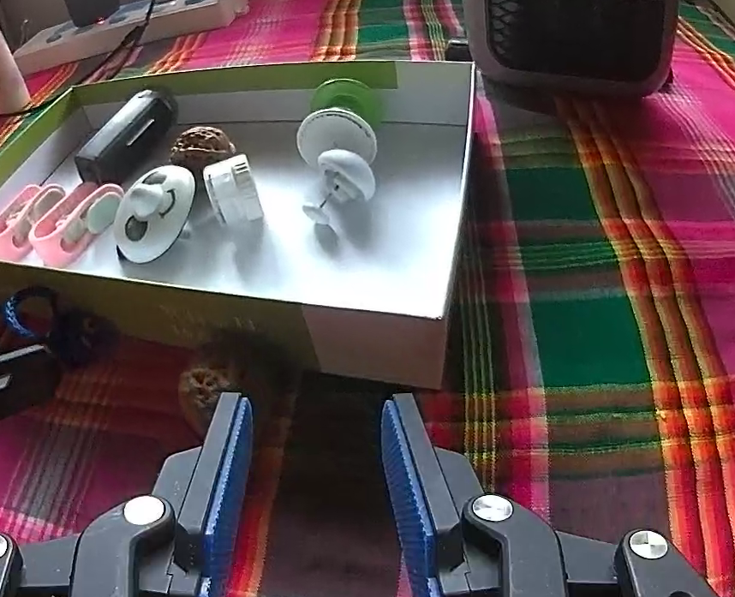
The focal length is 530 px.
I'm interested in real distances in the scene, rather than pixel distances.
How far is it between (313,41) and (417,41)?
76 mm

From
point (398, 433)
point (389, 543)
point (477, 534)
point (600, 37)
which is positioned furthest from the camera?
point (600, 37)

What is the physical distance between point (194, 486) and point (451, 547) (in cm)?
4.4

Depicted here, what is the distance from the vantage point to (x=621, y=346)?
0.158 m

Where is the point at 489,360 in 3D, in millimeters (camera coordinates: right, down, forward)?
(38, 19, 161)

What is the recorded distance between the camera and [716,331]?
0.510 ft

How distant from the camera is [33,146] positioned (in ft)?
0.809

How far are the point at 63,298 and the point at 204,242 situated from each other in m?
0.063

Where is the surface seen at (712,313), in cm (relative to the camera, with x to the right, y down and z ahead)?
(12.4, 0.7, 16.0)

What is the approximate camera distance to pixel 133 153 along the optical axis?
241 mm

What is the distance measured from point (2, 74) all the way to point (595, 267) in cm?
44.6

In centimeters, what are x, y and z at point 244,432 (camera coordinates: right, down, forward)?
(-2.6, 2.9, 10.8)

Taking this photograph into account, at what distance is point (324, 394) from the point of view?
159 mm

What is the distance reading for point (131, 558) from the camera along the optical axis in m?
0.065

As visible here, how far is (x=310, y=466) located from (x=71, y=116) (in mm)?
260

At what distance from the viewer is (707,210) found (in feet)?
0.636

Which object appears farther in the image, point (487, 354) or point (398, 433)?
point (487, 354)

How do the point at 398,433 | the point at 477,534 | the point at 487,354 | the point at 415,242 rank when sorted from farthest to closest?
1. the point at 415,242
2. the point at 487,354
3. the point at 398,433
4. the point at 477,534

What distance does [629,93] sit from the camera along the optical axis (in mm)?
241

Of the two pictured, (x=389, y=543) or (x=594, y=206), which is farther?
(x=594, y=206)

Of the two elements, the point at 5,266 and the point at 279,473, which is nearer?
the point at 279,473

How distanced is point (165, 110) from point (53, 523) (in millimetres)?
215

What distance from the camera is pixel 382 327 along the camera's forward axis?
0.451ft
